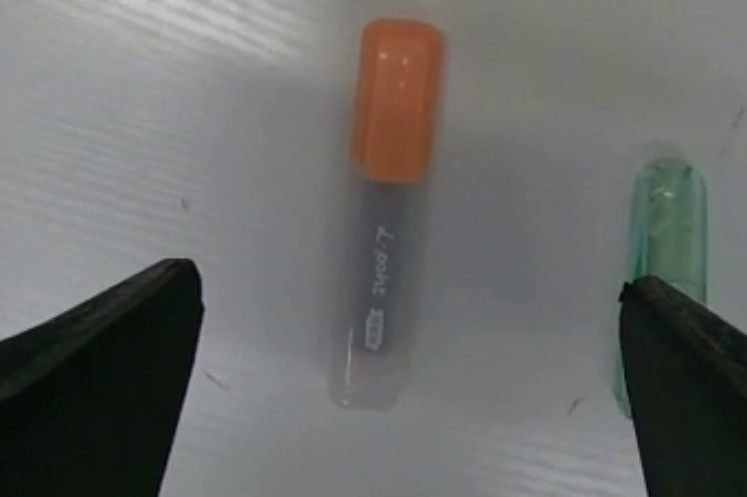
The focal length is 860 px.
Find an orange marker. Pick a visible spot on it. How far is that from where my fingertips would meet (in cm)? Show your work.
Where the fingertips would meet: pixel (405, 283), depth ≈ 14.9 cm
Orange marker: pixel (404, 49), depth ≈ 24.2 cm
Ahead = object depth - fingertip depth = 24.2 - 14.9 = 9.3 cm
Right of the fingertips ≈ -0.4 cm
Down from the fingertips ≈ -5.5 cm
Total distance = √(ahead² + right² + down²) = √(9.3² + (-0.4)² + (-5.5)²) = 10.8 cm
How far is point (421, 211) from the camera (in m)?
0.27
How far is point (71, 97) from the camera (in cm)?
24.8
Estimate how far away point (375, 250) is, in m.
0.26
